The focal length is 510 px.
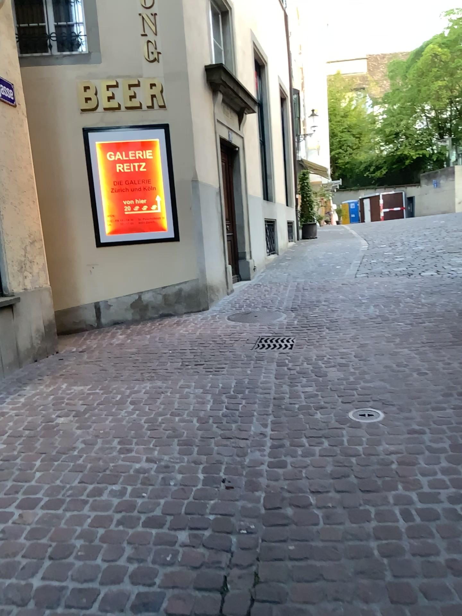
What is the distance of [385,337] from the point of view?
4586 millimetres

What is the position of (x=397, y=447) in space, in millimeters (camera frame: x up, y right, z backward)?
(-745, 850, -2605)

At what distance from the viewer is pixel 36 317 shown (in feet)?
15.7

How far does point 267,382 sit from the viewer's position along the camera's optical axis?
383 centimetres

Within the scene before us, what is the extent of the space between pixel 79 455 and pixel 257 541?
1161 mm

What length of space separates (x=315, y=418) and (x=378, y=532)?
1128 mm

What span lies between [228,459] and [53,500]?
86 centimetres

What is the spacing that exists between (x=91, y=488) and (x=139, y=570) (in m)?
0.63

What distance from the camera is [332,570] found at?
1789 millimetres

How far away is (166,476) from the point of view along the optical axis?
97.4 inches

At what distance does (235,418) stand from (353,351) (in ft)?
5.14

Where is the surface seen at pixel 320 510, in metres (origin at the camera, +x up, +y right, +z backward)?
(-0.87, 0.38, -2.14)

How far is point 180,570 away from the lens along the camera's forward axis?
184 cm

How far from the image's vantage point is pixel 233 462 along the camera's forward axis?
261 centimetres

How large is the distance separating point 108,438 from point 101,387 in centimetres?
96

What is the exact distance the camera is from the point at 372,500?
85.4 inches

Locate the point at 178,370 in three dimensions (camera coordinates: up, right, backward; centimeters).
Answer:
(-57, -43, -423)

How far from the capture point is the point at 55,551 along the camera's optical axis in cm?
195
